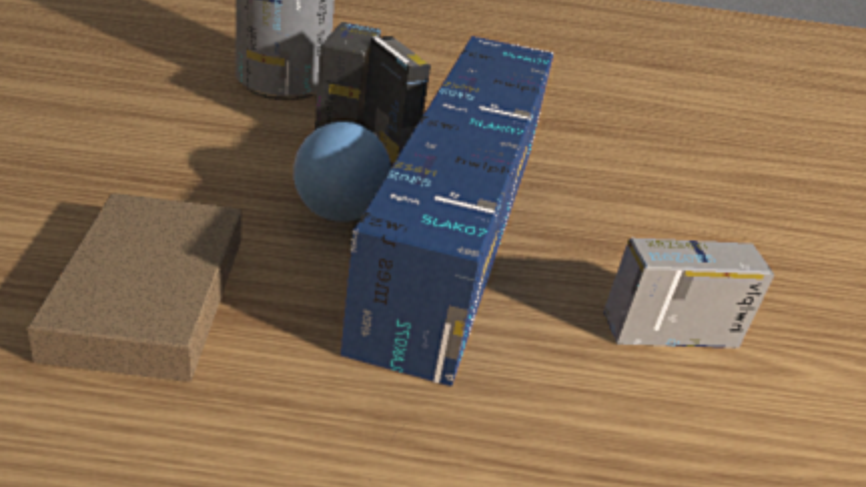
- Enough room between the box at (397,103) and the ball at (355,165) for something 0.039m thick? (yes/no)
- no
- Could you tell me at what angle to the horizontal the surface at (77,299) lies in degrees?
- around 0 deg
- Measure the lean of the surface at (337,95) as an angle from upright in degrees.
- around 0 deg
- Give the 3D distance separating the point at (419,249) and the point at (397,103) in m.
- around 0.146m
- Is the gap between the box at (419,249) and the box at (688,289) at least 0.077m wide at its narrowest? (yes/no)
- no
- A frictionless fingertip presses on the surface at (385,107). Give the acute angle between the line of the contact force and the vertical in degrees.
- around 90 deg
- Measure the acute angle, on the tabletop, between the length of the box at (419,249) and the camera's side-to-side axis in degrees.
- around 77 deg
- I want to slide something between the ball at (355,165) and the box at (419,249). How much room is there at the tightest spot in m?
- around 0.010m
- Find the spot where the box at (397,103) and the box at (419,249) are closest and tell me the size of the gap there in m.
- around 0.009m
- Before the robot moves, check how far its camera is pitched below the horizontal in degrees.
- around 33 deg
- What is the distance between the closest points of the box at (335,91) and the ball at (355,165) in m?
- around 0.037m
